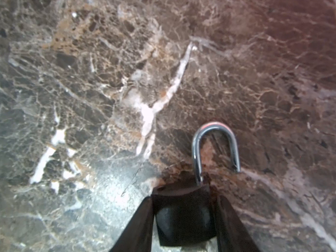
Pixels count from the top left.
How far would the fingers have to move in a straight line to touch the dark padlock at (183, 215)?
Approximately 0.7 centimetres.

